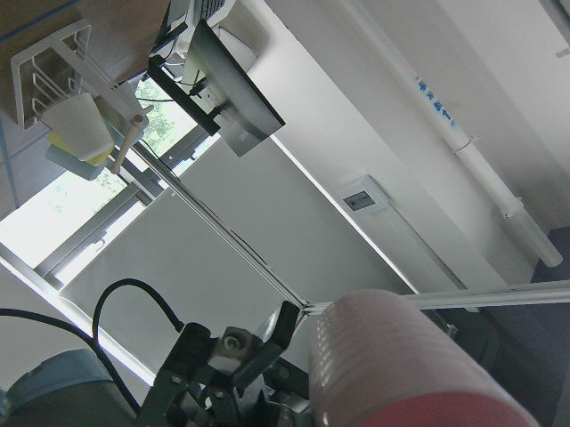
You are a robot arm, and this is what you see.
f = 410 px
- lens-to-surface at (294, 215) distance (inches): 117.3
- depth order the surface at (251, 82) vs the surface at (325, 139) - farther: surface at (325, 139)
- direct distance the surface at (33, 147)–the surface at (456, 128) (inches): 90.9
